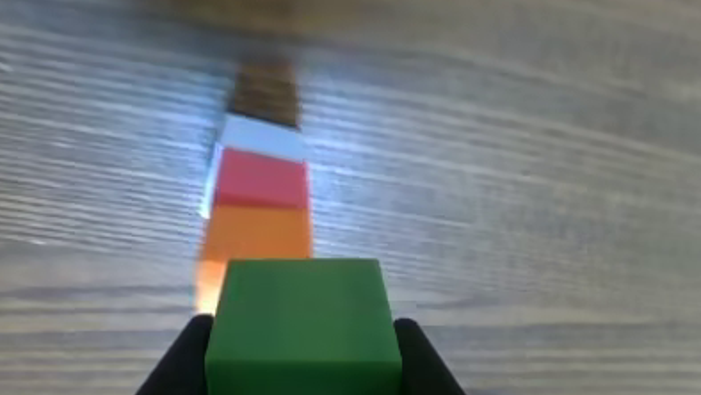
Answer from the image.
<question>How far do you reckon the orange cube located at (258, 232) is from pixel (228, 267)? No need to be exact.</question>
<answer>4 cm</answer>
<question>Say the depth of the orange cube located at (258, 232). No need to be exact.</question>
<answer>15 cm</answer>
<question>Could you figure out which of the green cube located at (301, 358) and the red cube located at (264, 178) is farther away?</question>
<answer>The red cube</answer>
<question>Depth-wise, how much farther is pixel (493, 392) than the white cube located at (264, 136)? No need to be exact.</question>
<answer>8 cm</answer>
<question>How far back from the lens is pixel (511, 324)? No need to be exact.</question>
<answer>25 cm</answer>
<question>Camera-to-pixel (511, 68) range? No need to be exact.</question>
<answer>20 cm</answer>
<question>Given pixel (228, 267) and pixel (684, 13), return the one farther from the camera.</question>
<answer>Pixel (684, 13)</answer>
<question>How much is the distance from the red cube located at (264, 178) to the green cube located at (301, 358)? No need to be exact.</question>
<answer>8 cm</answer>
